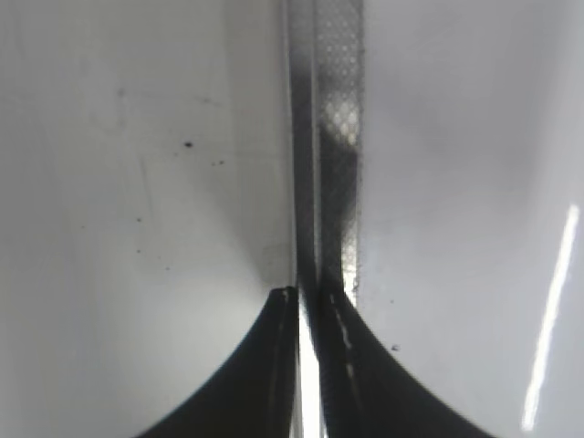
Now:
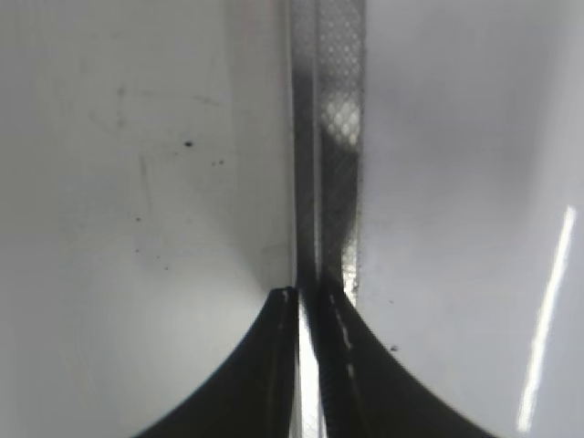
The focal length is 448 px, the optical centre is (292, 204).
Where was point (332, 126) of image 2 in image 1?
[331, 126]
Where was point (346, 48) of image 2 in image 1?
[344, 48]
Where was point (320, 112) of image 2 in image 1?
[319, 112]
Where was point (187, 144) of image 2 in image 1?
[187, 145]
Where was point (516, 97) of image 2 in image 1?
[517, 94]
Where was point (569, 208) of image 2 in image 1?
[572, 208]
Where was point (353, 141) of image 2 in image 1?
[352, 141]
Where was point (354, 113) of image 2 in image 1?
[353, 113]
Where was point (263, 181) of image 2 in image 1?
[263, 181]
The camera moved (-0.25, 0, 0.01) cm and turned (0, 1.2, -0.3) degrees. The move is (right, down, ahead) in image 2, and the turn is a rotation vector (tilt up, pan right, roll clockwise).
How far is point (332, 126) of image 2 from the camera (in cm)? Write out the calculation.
Match in image 1: (331, 126)
Lens distortion: small
With the camera's turn undone = (331, 126) rotated by (0, -1.2, 0.3) degrees = (322, 126)
Disparity in x = 322 - 332 = -10 px
Pixels from centre = 322 - 292 = 30 px
Depth = (focal length * move right - pixels from centre * move ahead) / disparity = (448 * (-0.25) - 30 * 0.01) / (-10) = (-112 - 0.3) / (-10) = -112.3 / (-10) = 11.2 cm
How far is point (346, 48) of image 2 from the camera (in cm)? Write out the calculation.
Match in image 1: (344, 48)
Lens distortion: small
With the camera's turn undone = (344, 48) rotated by (0, -1.2, 0.3) degrees = (335, 49)
Disparity in x = 335 - 346 = -11 px
Pixels from centre = 335 - 292 = 43 px
Depth = (focal length * move right - pixels from centre * move ahead) / disparity = (448 * (-0.25) - 43 * 0.01) / (-11) = (-112 - 0.43) / (-11) = -112.43 / (-11) = 10.2 cm
